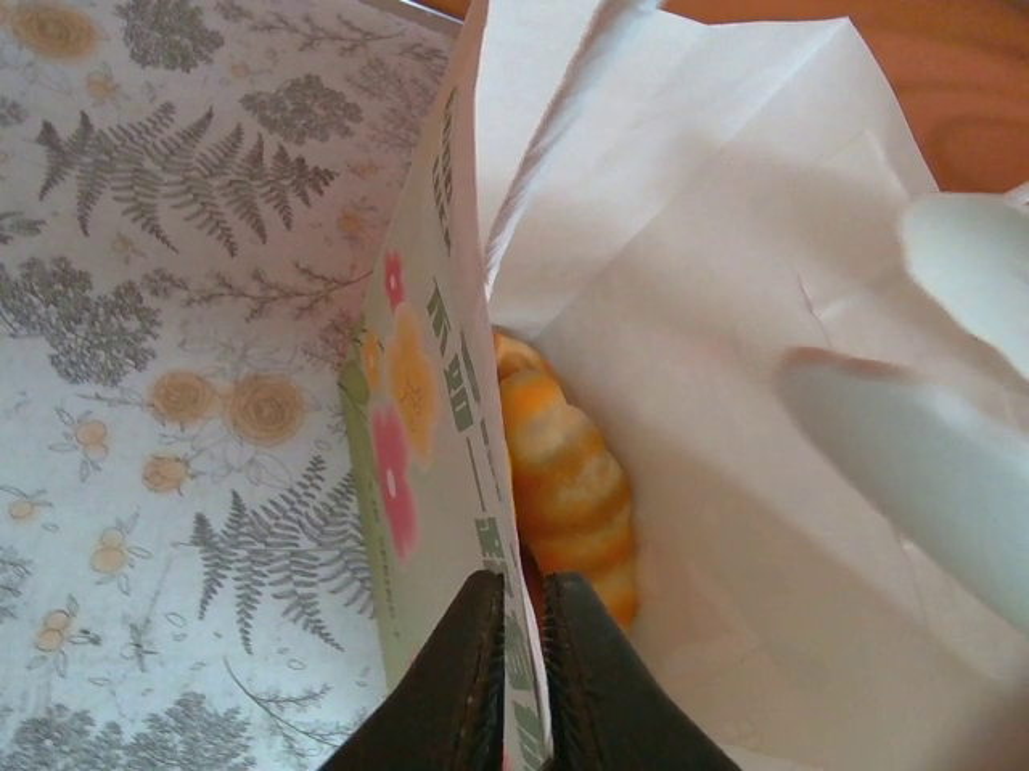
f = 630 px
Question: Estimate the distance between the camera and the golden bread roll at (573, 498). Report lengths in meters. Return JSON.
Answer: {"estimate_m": 0.274}

